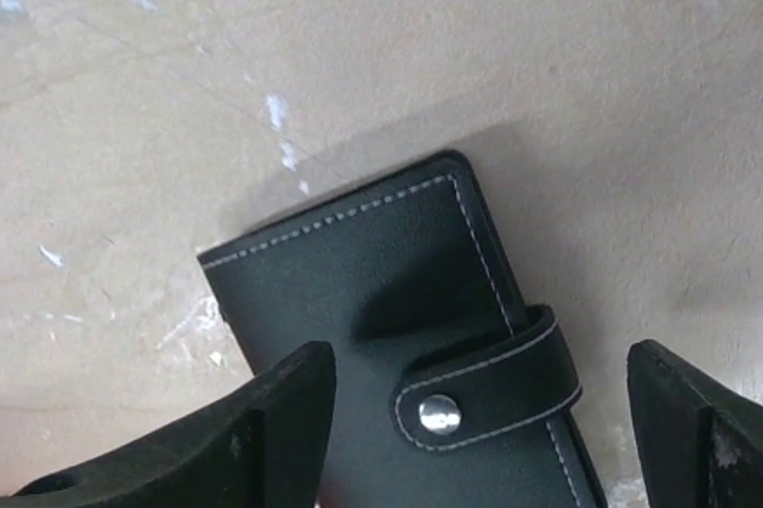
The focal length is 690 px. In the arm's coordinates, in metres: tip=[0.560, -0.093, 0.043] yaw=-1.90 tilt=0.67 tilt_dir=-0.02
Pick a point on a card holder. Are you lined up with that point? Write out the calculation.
Card holder: pixel (460, 489)
Spot straight below the gripper: (480, 352)
Gap right in the picture ~ -0.006 m
Gap up in the picture ~ -0.037 m
Picture right, in the arm's axes = (cos(yaw), sin(yaw)) = (cos(-1.90), sin(-1.90)) = (-0.323, -0.946)
Picture up, in the arm's axes = (-sin(yaw), cos(yaw)) = (0.946, -0.323)
Move = gap right * picture right + gap up * picture up = -0.006 * (-0.323, -0.946) + (-0.037) * (0.946, -0.323) = (-0.033, 0.018) m
New position = tip + move = (0.560, -0.093) + (-0.033, 0.018) = (0.527, -0.075) m
Distance to move = sqrt((-0.033)**2 + 0.018**2) = 0.038 m
Lined up (within 0.02 m)? 0.038 >= 0.02, so no
